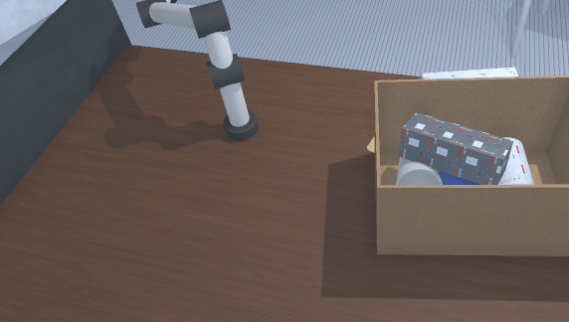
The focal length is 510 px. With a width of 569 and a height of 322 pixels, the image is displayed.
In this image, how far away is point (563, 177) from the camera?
0.983 meters

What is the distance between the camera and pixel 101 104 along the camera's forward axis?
54.19 inches

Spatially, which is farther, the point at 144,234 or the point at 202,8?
the point at 144,234

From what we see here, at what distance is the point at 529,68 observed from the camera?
2160 mm

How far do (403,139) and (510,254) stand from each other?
0.972 feet

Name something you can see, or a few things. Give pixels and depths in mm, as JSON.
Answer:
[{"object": "box", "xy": [455, 149], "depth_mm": 913}]

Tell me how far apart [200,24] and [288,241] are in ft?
1.539

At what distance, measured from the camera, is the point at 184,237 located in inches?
42.32

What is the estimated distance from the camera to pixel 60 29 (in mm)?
1272

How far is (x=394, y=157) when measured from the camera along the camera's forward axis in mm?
1125

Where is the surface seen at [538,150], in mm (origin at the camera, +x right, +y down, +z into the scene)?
(558, -23, 1079)

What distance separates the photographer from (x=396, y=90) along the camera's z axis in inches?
38.82

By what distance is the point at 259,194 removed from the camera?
111.7 cm

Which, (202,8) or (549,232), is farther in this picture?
(202,8)

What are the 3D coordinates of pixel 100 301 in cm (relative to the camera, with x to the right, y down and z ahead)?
(-35.1, 26.9, 100.9)

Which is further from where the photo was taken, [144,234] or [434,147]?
[144,234]

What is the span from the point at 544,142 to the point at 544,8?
64.13 inches

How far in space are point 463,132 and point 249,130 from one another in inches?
19.62
